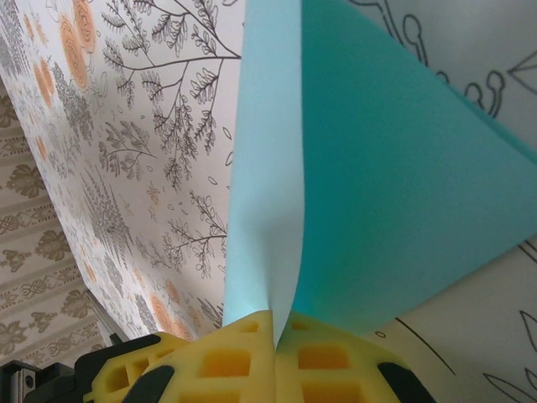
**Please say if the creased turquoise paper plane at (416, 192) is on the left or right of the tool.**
Looks like right.

